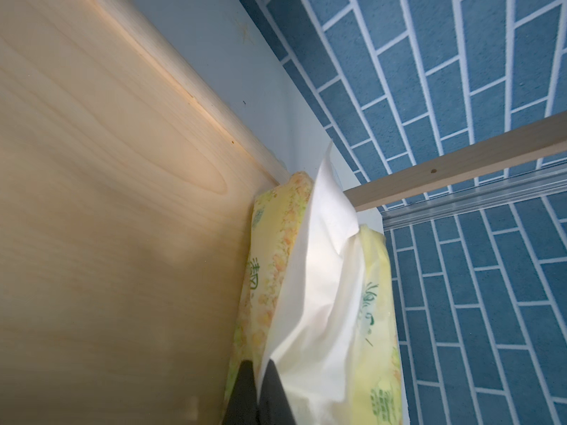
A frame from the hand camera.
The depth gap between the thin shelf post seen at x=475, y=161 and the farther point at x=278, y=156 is 5.9 centimetres.
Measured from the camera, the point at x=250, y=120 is 21.1 centimetres away.
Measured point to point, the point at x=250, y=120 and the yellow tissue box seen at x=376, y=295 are 16.2 centimetres apart.
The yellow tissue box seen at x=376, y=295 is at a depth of 12.6 centimetres.
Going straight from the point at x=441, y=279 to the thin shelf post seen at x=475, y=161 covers 40.6 centimetres.
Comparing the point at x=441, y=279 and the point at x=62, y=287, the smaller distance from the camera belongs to the point at x=62, y=287.
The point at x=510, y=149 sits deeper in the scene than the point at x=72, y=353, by 9.8 centimetres.
